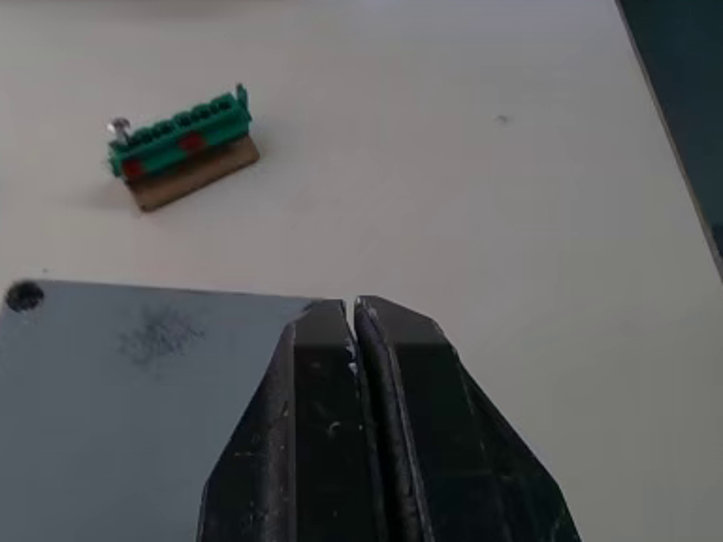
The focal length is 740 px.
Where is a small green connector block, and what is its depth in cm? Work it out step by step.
Location: (164, 143)
Endpoints: (110, 166), (247, 110)
Apparent size = sqrt((247 - 110)^2 + (166 - 110)^2) = 148 px
Actual size ≈ 4.8 cm
Depth = focal length * actual size / apparent size = 740 * 4.8 / 148 = 24.0 cm
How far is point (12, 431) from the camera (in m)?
0.140
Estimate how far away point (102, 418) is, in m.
0.142
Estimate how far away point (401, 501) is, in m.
0.062
